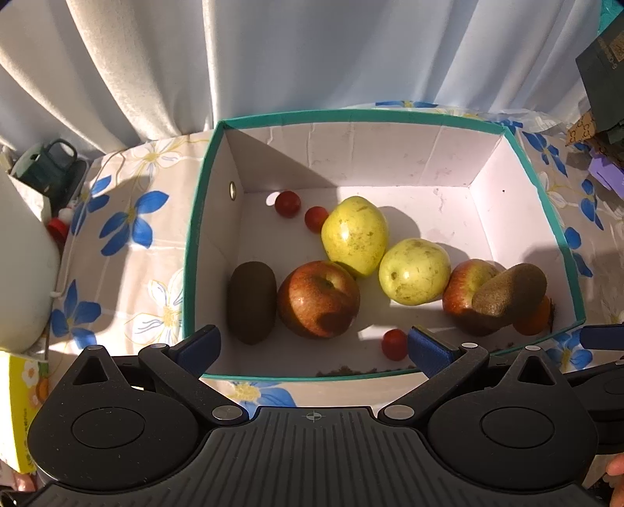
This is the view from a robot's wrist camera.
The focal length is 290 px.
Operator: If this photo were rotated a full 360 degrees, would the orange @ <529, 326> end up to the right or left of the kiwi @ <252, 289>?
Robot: right
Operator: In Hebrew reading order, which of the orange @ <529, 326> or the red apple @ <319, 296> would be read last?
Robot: the red apple
